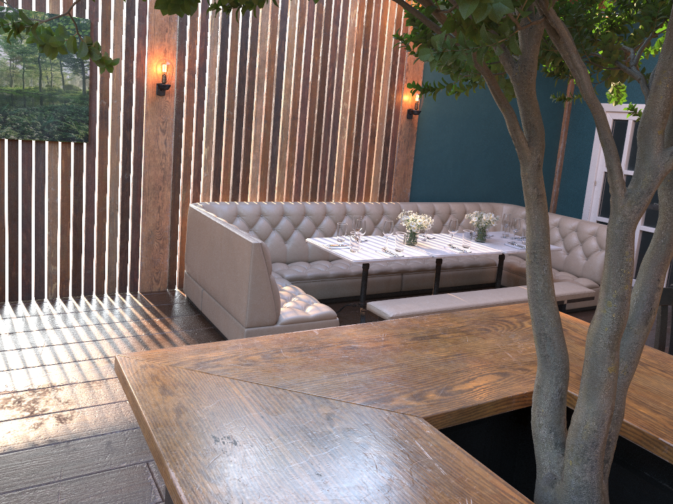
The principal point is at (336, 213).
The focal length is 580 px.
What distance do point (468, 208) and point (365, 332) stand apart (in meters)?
5.17

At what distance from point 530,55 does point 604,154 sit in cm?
33

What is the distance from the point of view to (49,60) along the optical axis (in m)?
4.58

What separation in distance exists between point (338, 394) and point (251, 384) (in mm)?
236

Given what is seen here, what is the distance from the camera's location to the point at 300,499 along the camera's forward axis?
112 cm

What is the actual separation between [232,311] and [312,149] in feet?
7.57

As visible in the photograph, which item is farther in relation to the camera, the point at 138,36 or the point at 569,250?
the point at 569,250

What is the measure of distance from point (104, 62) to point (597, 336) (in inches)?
48.1

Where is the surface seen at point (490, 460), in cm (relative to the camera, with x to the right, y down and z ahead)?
(63, 101, 237)

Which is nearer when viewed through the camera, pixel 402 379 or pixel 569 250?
pixel 402 379

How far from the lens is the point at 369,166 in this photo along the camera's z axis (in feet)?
20.9

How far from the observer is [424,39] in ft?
5.87

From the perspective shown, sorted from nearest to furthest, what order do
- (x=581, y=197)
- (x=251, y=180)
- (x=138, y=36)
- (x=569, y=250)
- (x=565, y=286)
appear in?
(x=138, y=36)
(x=565, y=286)
(x=251, y=180)
(x=569, y=250)
(x=581, y=197)

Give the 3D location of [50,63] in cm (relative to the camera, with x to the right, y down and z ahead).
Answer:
(-225, -118, 458)

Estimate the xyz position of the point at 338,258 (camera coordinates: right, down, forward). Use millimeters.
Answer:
(17, 467, 5974)

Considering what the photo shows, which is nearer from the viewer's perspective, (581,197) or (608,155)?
(608,155)

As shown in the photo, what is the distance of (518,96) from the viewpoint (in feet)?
4.42

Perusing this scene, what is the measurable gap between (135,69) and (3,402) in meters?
2.89

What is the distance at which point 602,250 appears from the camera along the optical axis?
603 cm

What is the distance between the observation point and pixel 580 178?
25.4 feet

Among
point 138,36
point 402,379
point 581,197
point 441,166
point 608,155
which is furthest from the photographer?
point 581,197

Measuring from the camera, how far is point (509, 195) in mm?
7618

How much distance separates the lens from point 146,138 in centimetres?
512
